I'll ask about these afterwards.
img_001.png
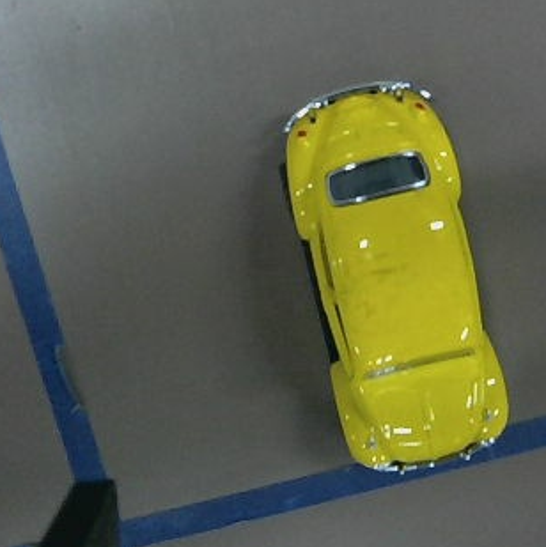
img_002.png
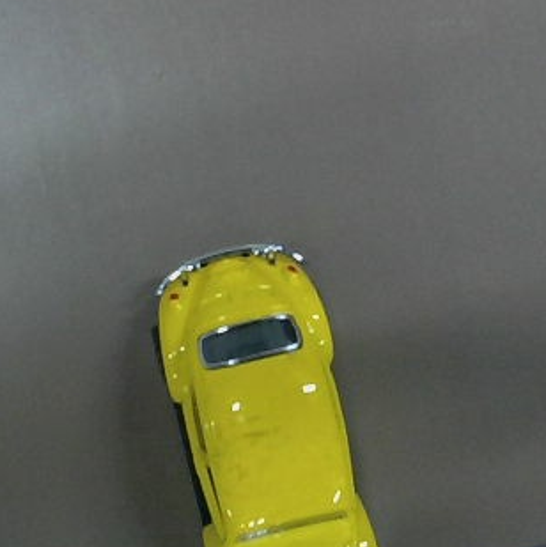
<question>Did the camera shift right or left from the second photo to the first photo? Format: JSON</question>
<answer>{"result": "left"}</answer>
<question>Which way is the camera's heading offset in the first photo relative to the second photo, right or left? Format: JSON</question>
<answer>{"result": "left"}</answer>
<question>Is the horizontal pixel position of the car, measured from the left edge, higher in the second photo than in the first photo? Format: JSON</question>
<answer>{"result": "no"}</answer>
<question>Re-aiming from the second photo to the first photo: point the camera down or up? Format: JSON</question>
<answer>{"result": "down"}</answer>
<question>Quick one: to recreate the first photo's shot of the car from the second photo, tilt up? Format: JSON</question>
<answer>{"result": "no"}</answer>
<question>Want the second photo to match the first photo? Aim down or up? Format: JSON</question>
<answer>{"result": "down"}</answer>
